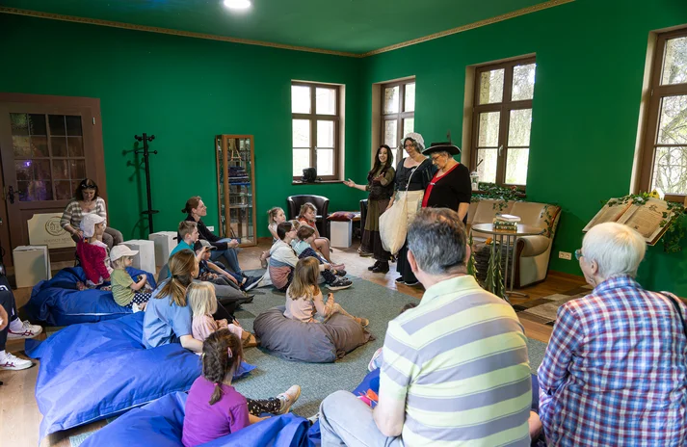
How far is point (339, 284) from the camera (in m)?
4.840
